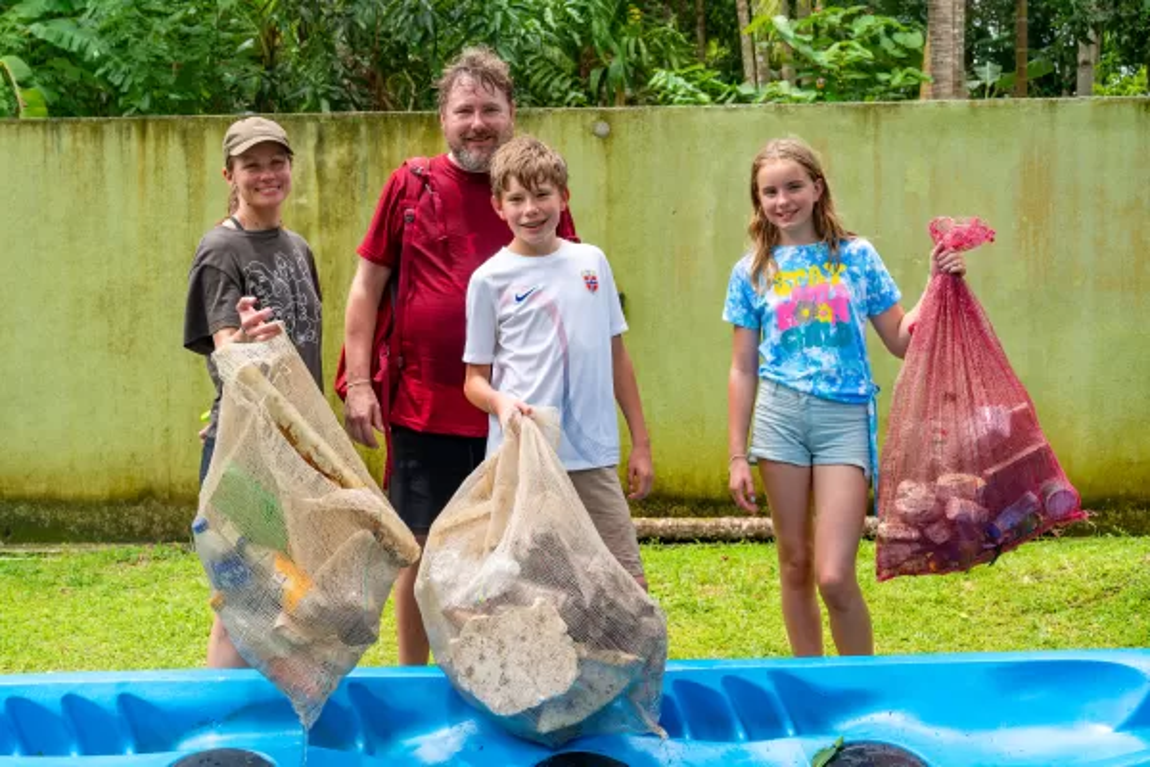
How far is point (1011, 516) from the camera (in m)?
3.676
